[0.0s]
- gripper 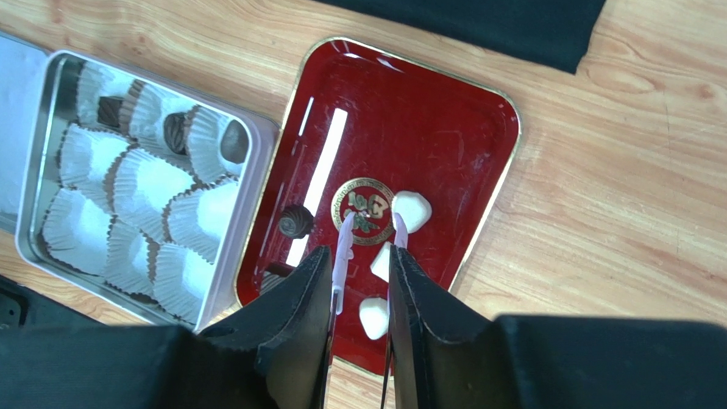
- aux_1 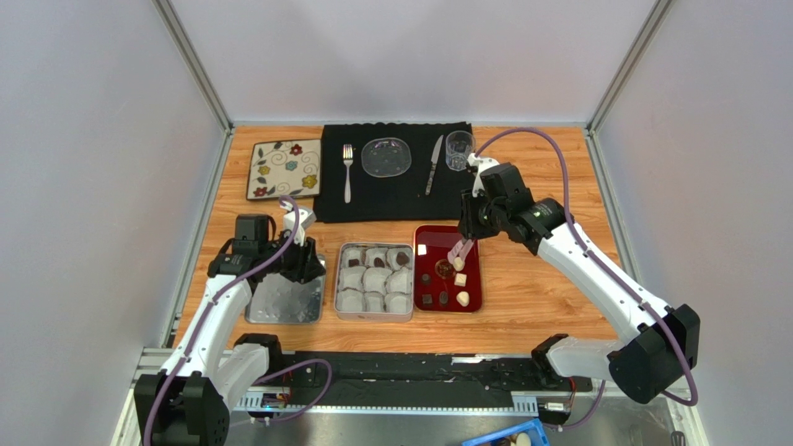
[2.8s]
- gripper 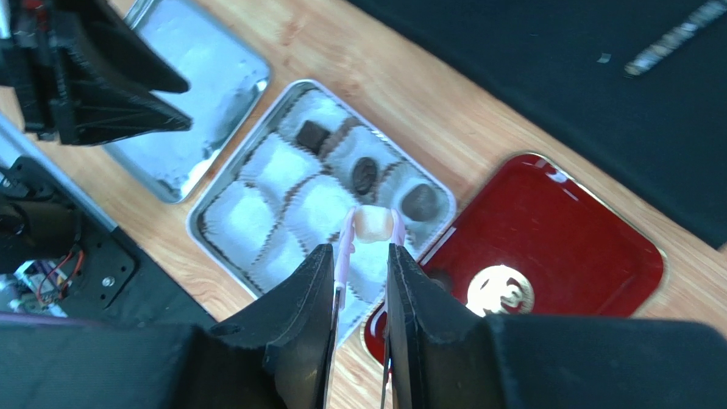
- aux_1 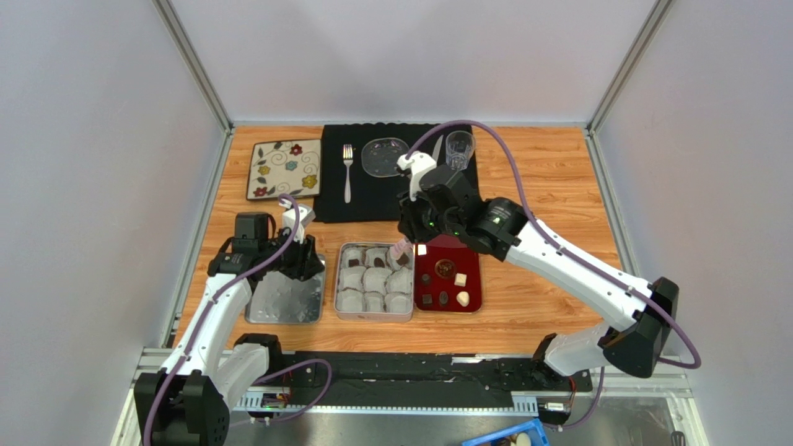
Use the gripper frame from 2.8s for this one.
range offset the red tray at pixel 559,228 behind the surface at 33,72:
13.6 cm
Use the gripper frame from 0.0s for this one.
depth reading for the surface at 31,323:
40.7 cm
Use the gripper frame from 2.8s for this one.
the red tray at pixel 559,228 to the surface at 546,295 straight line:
6.2 cm
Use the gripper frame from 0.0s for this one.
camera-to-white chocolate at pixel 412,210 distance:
30.0 cm
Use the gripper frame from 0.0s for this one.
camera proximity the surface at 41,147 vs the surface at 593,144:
the surface at 593,144
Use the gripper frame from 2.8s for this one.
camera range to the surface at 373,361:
38.1 cm
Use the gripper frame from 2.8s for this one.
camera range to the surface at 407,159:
33.1 cm
